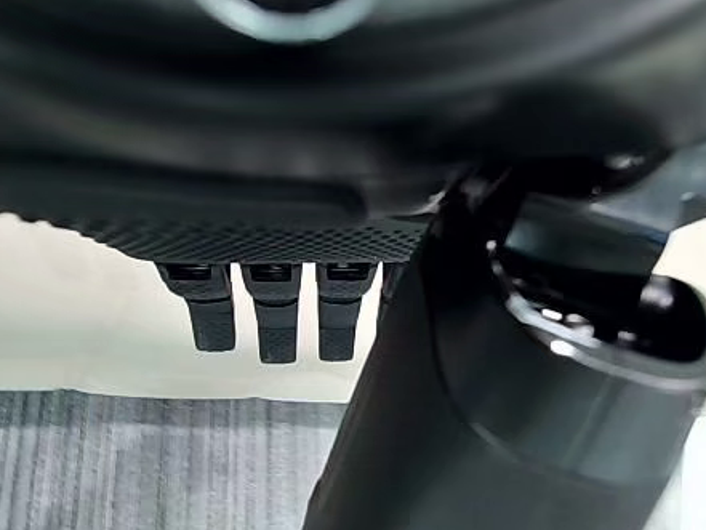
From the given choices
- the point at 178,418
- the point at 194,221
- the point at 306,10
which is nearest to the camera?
the point at 306,10

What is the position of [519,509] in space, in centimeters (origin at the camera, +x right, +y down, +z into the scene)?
(2.2, 3.2, 6.1)

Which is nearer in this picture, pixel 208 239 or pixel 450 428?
pixel 450 428

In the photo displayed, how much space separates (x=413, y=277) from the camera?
0.232 ft

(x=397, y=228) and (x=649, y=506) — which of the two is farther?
(x=397, y=228)

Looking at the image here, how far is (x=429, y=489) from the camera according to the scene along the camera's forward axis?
2.55 inches

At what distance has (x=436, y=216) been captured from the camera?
0.072 m

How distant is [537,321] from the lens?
58 mm

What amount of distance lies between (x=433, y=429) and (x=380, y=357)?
0.048 feet

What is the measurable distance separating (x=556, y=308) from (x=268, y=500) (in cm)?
67.5

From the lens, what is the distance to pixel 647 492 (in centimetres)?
6.1

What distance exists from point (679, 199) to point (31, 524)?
2.214ft

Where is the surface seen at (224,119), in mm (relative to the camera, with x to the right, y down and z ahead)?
(-13, -15, 52)

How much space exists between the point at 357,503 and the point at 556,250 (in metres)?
0.048

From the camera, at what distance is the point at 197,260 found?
0.098 metres

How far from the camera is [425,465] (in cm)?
6.5

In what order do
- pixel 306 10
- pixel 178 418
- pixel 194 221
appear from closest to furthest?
pixel 306 10
pixel 194 221
pixel 178 418

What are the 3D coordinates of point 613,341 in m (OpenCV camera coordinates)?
(0.032, 0.010, 0.060)

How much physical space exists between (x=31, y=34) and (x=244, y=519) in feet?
2.257

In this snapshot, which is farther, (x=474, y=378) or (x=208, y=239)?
(x=208, y=239)

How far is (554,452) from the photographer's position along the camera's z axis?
0.058 m

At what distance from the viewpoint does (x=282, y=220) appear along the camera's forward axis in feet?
0.218

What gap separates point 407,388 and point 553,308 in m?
0.022
